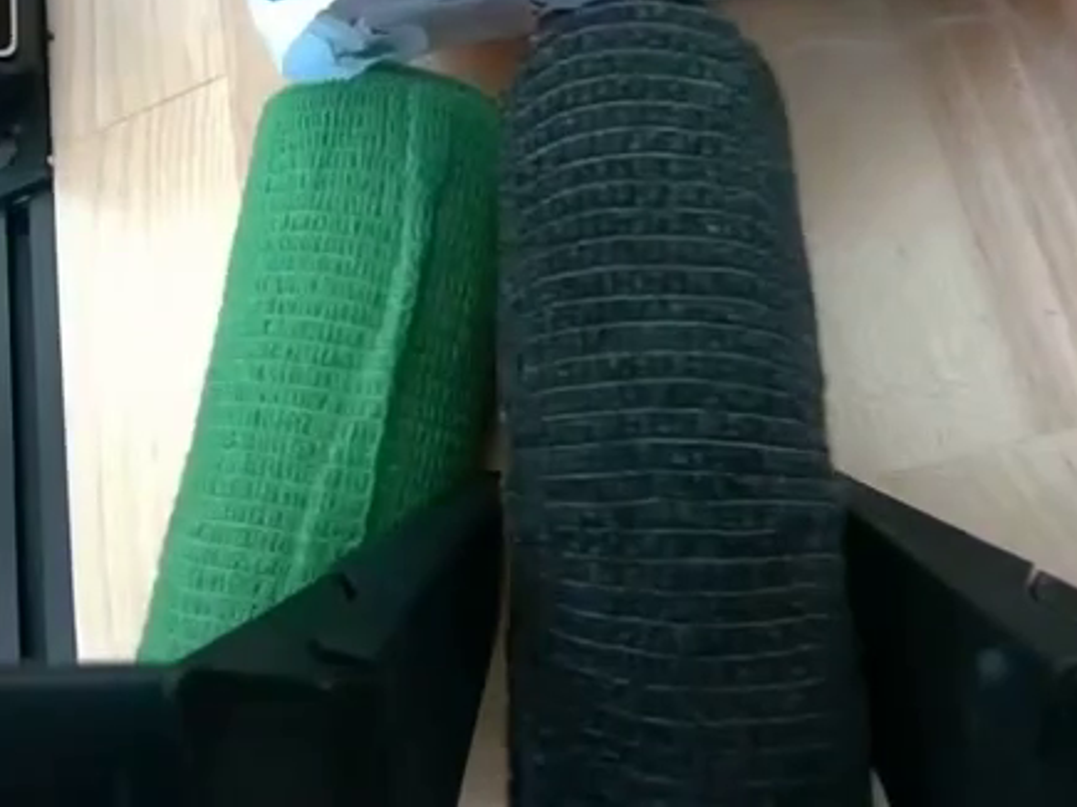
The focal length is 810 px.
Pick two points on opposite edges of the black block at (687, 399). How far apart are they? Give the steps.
Real span ≈ 3.6 cm
Edge pixels: (504, 403), (823, 397)
Span in the image = √((823 - 504)² + (403 - 397)²) = 319 px
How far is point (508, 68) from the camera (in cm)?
12.7
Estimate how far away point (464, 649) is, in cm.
8.3
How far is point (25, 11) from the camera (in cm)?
15.7
